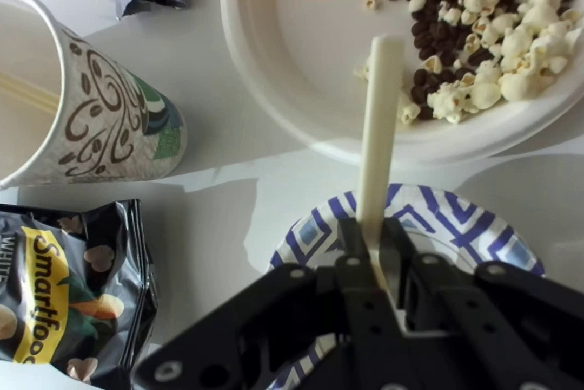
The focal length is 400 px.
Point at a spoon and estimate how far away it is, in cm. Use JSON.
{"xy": [381, 108], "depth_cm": 14.7}
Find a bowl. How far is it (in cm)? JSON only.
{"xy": [492, 233], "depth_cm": 18.9}
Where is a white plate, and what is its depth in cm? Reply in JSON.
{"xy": [298, 70], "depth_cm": 25.3}
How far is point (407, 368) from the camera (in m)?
0.075
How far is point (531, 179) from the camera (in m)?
0.214
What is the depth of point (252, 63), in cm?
24.7
